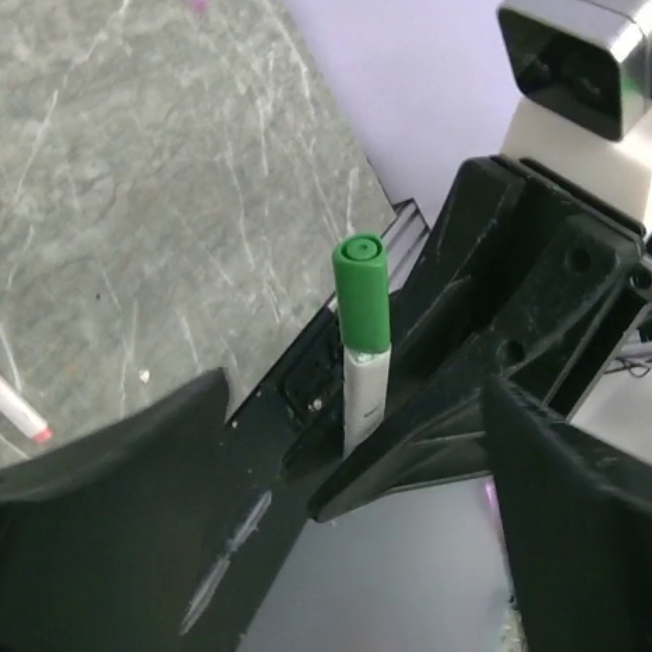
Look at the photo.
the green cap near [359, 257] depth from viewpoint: 4.7 inches.
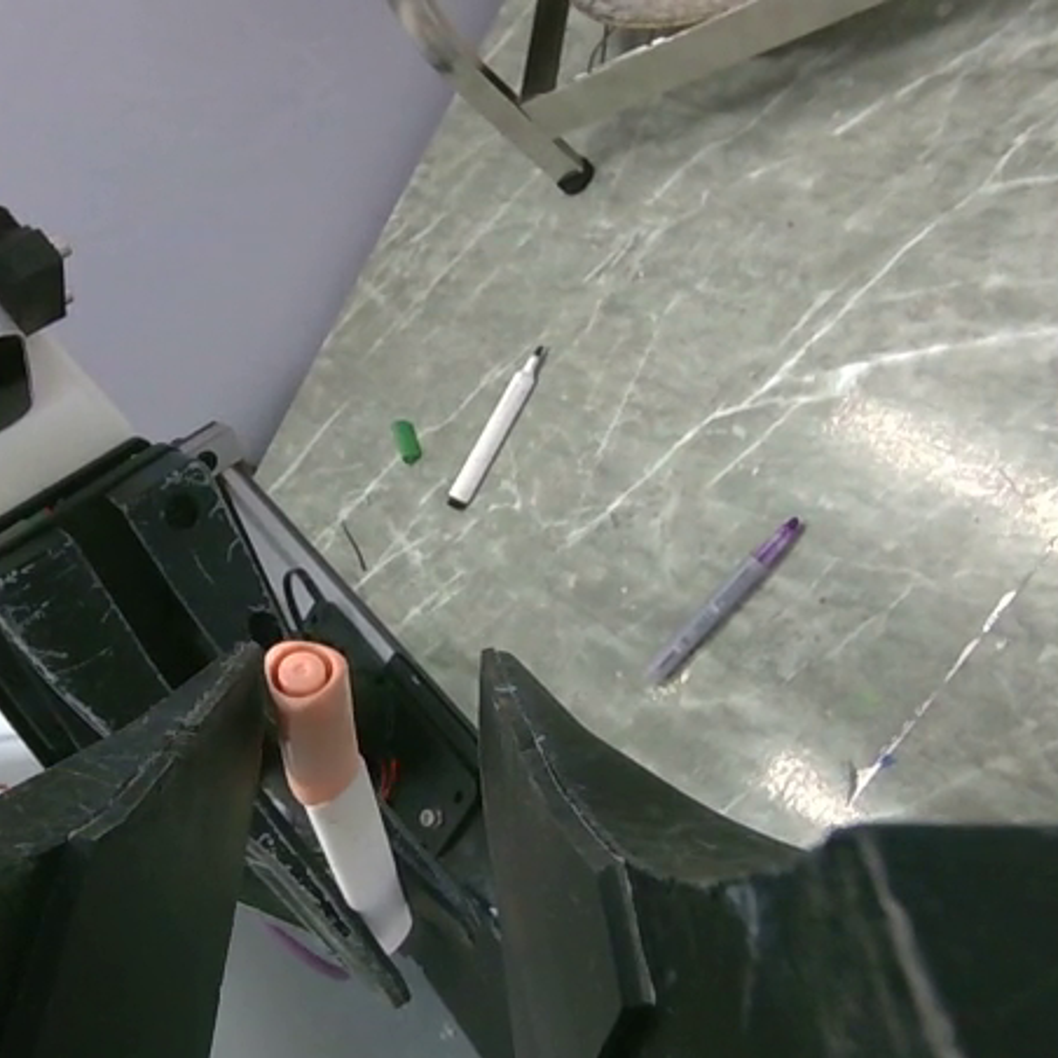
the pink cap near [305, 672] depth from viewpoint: 5.3 inches.
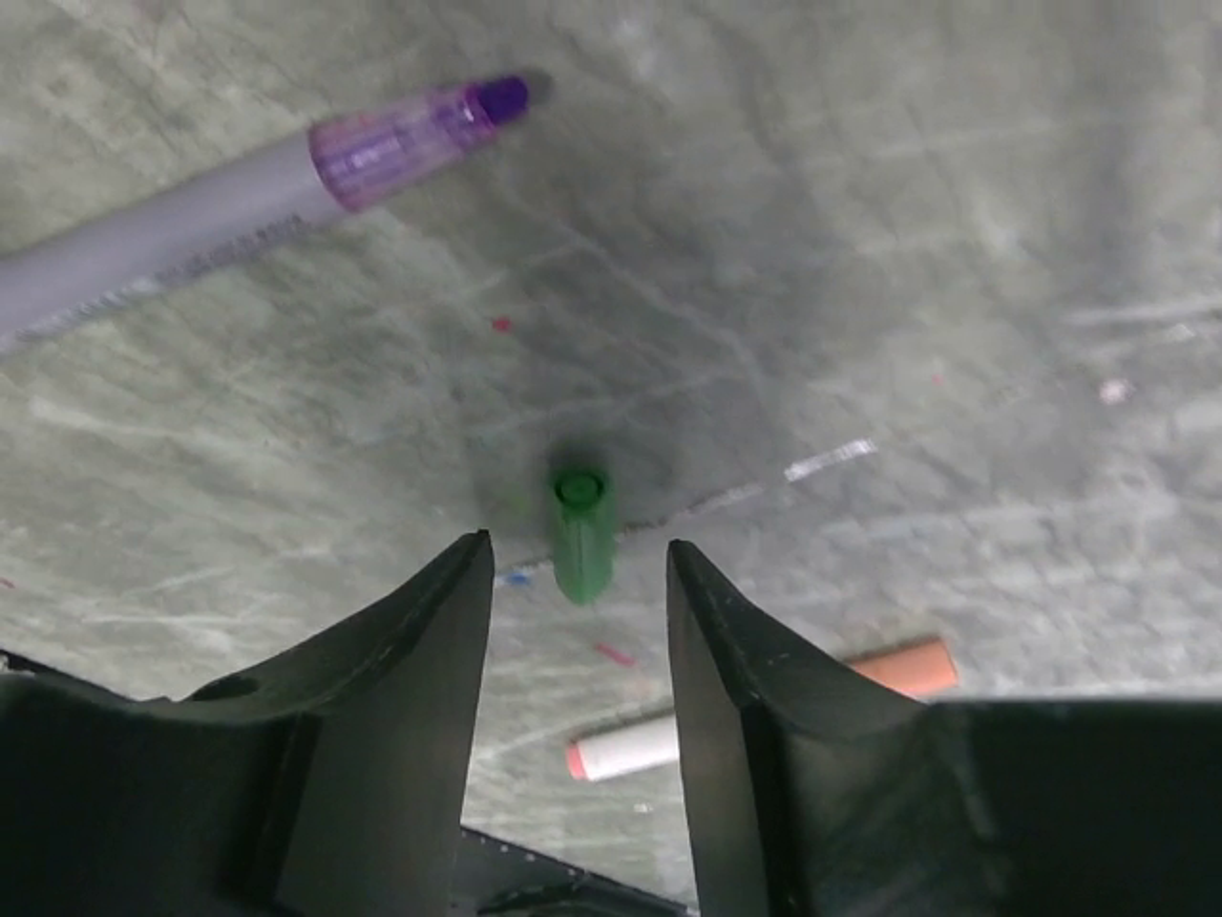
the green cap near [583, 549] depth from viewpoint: 5.8 inches.
